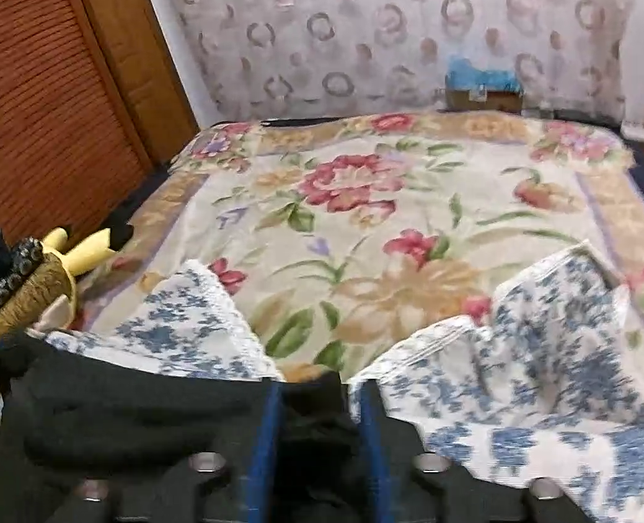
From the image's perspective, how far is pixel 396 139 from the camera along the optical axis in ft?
3.194

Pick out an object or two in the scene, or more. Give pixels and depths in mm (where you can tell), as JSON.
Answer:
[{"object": "floral blanket", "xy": [383, 217], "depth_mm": 727}, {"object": "rumpled blue-and-white floral sheet", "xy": [557, 367]}]

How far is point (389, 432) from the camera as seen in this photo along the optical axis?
89mm

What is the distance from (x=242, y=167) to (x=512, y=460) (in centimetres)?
103.2

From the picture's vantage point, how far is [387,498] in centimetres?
6.6

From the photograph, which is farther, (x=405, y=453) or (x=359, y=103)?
(x=359, y=103)

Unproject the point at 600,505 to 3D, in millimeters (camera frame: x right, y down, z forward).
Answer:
(129, 108, 114)

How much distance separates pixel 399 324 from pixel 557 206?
0.424 metres

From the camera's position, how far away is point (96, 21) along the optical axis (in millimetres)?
861

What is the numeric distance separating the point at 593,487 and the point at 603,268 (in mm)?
496

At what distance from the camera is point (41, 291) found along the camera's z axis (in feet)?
1.001

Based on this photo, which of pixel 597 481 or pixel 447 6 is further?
pixel 447 6

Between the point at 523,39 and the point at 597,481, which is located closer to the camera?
the point at 597,481

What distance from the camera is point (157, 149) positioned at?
1209mm

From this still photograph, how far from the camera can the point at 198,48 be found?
5.728 feet

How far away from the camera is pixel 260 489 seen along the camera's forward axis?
69 millimetres

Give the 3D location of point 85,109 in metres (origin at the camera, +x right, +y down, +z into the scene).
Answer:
(-0.688, -0.463, 0.914)

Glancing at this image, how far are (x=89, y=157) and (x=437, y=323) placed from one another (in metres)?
1.032
